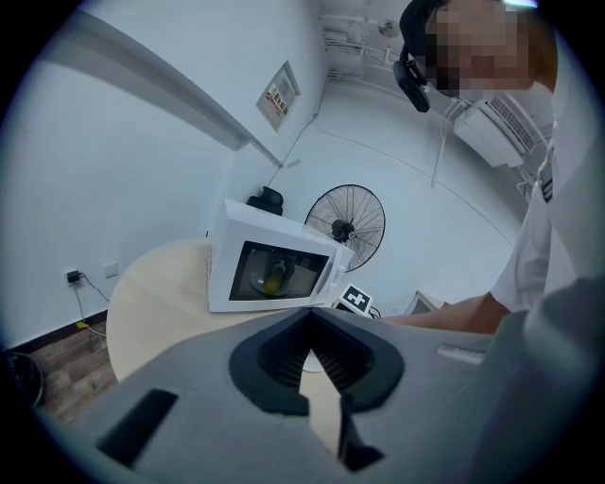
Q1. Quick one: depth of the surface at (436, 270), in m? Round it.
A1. About 1.48 m

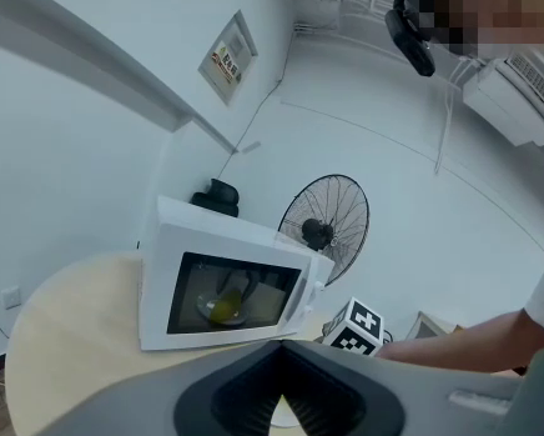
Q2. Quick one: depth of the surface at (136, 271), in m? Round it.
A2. About 0.51 m

